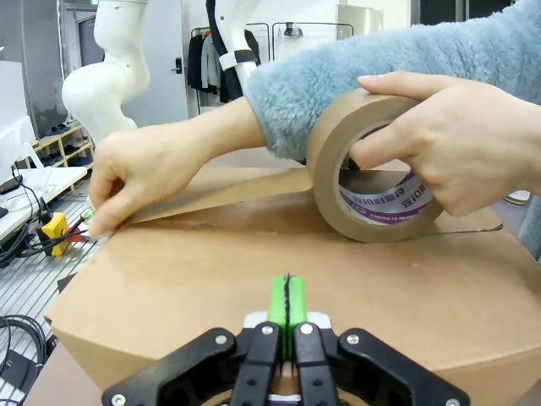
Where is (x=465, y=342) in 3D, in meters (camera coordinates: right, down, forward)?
(0.103, 0.070, 0.125)

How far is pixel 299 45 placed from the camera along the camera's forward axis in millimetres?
3447

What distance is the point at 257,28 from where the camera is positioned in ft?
10.988

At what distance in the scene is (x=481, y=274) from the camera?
170 mm

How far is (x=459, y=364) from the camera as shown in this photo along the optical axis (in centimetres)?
11.5

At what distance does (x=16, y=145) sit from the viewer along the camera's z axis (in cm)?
70.1

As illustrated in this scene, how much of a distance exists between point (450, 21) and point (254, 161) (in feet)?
14.042

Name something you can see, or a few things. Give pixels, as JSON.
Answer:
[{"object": "tape roll", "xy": [372, 168]}]

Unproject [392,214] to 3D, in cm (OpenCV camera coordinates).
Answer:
(9.4, 0.2, 21.9)

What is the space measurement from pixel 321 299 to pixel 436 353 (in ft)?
0.225

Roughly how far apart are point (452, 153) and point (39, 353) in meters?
0.564

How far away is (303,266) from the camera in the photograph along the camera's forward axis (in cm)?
18.4

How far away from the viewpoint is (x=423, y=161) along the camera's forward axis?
0.161 m

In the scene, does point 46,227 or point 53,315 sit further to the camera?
point 46,227

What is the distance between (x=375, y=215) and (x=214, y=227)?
12.6 cm

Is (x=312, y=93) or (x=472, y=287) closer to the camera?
(x=472, y=287)

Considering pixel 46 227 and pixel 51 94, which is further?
pixel 51 94

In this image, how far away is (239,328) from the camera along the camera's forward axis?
0.448 feet
